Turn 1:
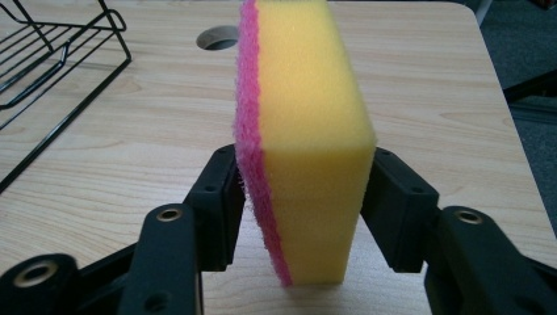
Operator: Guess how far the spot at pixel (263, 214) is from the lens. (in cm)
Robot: 8.0 cm.
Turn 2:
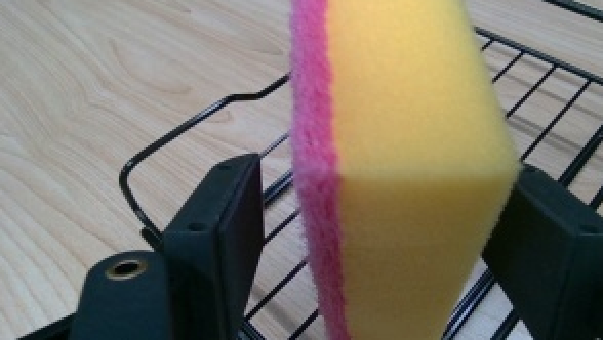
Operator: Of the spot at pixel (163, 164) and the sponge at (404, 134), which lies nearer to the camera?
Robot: The sponge at (404, 134).
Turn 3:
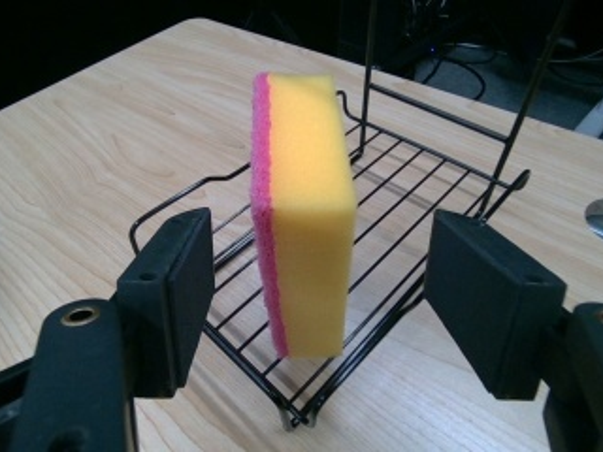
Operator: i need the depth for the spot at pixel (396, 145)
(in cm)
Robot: 34.8 cm.
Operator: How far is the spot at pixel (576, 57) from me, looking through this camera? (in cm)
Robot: 164.3 cm.
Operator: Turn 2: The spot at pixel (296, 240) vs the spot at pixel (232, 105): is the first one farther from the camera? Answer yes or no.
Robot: No.
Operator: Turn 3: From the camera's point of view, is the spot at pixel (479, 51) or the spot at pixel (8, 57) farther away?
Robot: The spot at pixel (479, 51).
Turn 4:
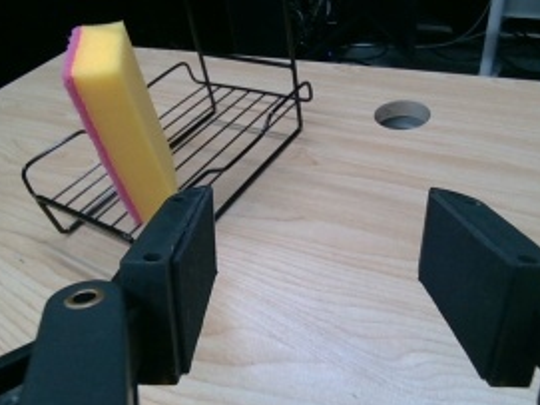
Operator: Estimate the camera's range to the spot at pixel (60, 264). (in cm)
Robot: 32.8 cm.
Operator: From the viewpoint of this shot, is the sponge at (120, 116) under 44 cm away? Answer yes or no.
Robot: Yes.
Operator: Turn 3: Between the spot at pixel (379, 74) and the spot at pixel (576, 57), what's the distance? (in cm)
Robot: 165.3 cm.
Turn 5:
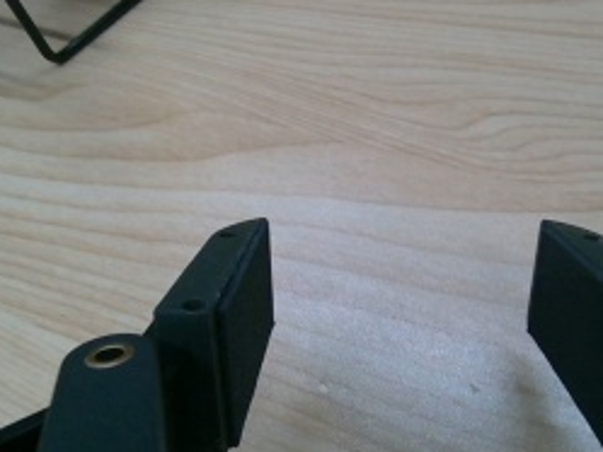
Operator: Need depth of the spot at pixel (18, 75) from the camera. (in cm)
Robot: 22.3 cm.
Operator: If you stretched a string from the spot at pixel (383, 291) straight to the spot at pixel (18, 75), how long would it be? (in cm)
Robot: 17.8 cm.
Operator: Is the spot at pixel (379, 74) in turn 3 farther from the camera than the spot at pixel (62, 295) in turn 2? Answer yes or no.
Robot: Yes.
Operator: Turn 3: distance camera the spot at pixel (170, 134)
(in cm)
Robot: 38.4 cm.
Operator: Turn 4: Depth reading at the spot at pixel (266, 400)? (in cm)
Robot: 22.4 cm.
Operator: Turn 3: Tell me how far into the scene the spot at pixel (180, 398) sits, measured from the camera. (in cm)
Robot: 21.8 cm.
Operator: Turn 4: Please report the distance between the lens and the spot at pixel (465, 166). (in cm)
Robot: 32.6 cm.
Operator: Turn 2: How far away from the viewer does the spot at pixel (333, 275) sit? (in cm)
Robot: 7.6 cm.
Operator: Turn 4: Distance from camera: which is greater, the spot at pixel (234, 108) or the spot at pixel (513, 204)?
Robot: The spot at pixel (234, 108).
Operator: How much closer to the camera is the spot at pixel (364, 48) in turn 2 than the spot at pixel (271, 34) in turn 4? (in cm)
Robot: 153.6 cm.
